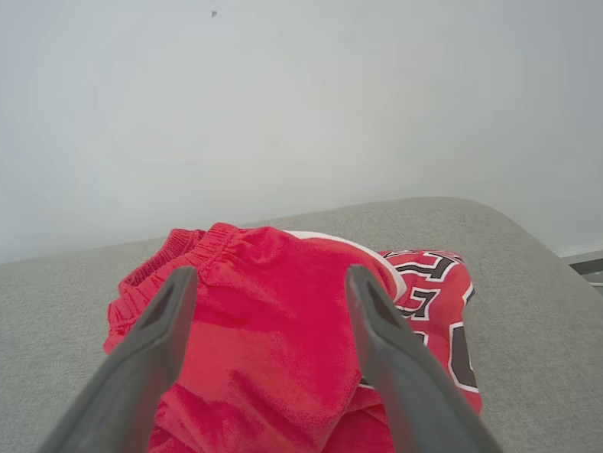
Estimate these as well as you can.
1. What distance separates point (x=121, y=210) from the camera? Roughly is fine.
Around 53 cm.
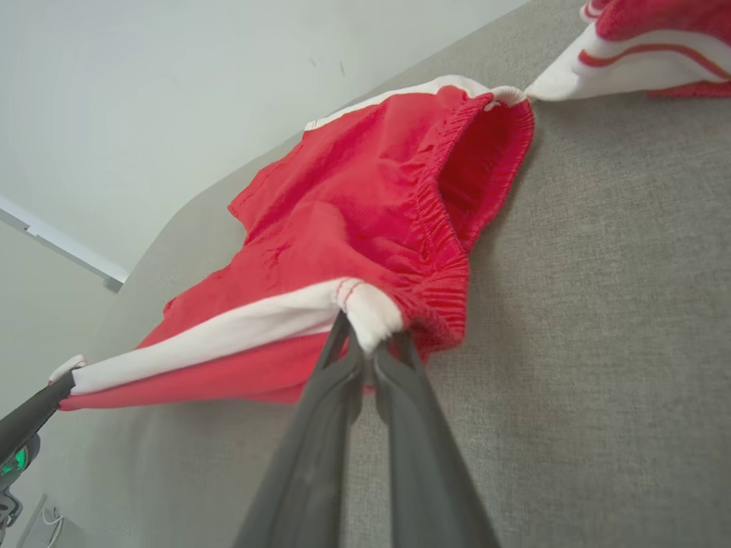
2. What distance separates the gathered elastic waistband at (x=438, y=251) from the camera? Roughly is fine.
Around 18 cm.
